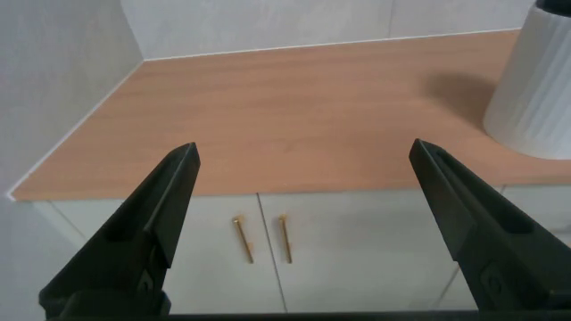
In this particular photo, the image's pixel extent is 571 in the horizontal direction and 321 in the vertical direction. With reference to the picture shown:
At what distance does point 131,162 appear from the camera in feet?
1.756

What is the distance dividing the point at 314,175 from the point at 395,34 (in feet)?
2.163

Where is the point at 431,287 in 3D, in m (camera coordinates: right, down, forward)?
(0.376, 0.316, 0.739)

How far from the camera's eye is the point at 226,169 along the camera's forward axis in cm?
49.4

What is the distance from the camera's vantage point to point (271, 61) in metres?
0.849

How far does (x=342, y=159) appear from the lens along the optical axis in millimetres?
489

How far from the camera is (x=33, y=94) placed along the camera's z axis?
565 mm

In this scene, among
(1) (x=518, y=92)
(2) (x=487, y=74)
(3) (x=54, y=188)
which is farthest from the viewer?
(2) (x=487, y=74)

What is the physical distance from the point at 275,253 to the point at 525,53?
547 mm

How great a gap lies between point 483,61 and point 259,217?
68.1 cm

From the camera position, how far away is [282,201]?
1.614 ft

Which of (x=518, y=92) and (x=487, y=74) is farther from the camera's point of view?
(x=487, y=74)

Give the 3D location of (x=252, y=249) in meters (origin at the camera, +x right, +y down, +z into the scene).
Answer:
(-0.069, 0.180, 0.616)

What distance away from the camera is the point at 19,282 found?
52.3 cm

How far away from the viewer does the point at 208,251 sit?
0.624m

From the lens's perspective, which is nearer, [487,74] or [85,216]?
[85,216]

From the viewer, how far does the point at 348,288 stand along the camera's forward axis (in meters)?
0.753

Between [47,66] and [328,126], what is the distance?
593 millimetres

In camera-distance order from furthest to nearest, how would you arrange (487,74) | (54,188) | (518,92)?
(487,74) → (54,188) → (518,92)

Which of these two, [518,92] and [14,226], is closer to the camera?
[518,92]

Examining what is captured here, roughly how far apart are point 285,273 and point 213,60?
654mm

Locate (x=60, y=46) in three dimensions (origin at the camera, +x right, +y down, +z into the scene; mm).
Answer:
(-491, -257, 630)

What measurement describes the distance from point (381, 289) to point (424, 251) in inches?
8.26
